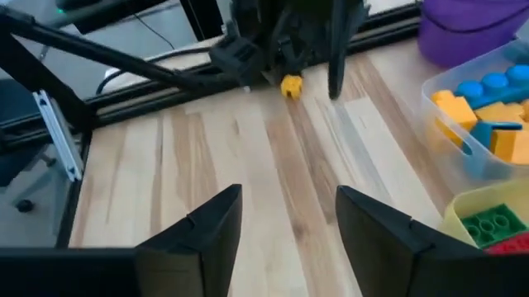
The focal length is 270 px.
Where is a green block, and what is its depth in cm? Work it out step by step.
Location: (493, 225)
Endpoints: (488, 210), (500, 240)
Size in the image = √((500 − 488)² + (240 − 210)²) = 32 px
True size ≈ 3.2 cm
Depth = focal length × true size ÷ size in the image = 270 × 3.2 ÷ 32 = 27.0 cm
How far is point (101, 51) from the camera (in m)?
0.395
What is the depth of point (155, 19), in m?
2.088
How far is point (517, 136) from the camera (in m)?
0.250
